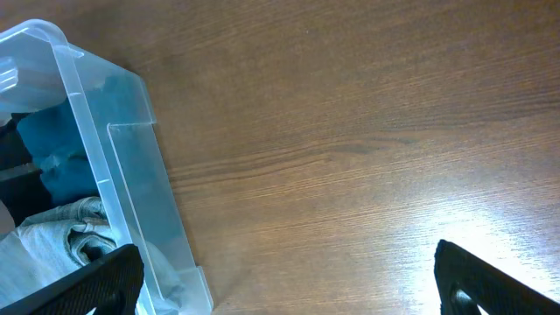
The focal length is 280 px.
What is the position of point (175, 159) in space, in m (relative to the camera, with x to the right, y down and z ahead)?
(-0.139, 0.004, 0.385)

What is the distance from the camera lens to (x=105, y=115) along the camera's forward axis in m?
0.286

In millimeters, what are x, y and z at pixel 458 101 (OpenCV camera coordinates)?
(204, -61, 317)

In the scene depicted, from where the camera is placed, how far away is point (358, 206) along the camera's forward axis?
0.347 meters

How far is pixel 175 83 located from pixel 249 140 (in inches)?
4.98

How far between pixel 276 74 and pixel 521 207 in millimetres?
318

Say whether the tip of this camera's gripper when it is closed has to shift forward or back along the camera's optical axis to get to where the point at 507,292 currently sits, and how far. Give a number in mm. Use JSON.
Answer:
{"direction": "back", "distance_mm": 31}

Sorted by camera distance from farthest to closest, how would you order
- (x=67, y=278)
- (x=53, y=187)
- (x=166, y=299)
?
(x=53, y=187) > (x=166, y=299) > (x=67, y=278)

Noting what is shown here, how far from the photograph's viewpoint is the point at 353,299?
0.358 meters

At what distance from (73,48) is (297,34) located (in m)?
0.234

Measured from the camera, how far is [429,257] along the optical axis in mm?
337

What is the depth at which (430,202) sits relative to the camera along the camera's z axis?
0.331 m

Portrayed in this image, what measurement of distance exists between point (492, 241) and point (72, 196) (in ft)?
1.600

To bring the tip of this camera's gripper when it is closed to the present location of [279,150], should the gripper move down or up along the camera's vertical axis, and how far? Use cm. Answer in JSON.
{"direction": "up", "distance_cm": 4.3}

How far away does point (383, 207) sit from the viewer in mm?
342

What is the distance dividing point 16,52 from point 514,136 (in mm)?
518

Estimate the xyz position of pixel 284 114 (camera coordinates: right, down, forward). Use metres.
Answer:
(0.009, -0.052, 0.353)

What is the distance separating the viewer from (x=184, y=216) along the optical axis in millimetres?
390

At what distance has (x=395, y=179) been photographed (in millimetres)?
336

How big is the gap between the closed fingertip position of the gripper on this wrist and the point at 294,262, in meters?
0.293

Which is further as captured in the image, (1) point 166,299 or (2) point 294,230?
(2) point 294,230

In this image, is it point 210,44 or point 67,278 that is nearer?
point 67,278

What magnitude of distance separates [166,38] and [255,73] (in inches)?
5.16

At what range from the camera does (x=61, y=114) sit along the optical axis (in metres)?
0.324

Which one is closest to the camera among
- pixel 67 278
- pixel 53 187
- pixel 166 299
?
pixel 67 278

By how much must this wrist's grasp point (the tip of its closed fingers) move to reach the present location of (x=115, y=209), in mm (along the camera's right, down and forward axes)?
(-149, 14, 165)
